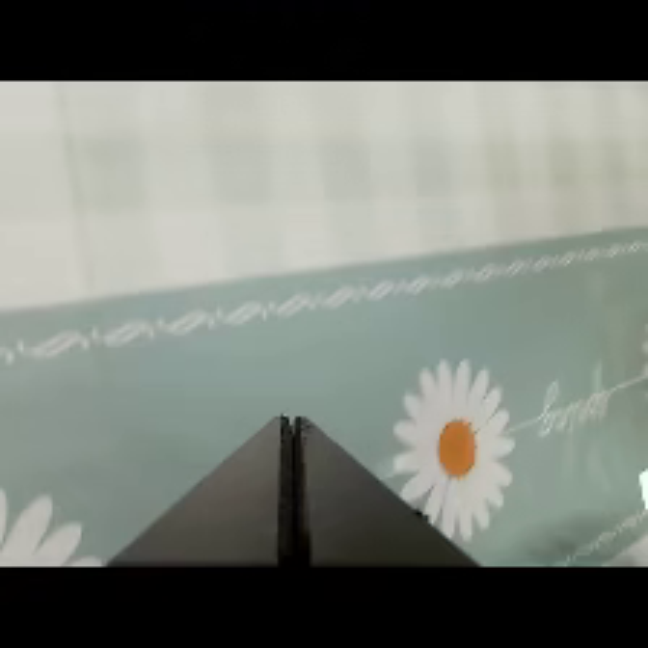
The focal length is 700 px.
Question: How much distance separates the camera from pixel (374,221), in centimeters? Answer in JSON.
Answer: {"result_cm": 44.3}

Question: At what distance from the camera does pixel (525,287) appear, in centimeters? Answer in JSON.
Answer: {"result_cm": 53.2}

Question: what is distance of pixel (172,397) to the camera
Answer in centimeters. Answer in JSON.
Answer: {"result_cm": 35.8}

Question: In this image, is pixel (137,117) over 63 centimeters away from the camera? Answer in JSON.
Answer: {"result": false}

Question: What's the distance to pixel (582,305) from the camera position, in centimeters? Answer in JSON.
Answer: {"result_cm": 57.6}

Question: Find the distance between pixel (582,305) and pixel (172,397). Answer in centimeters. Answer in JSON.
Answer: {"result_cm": 37.5}

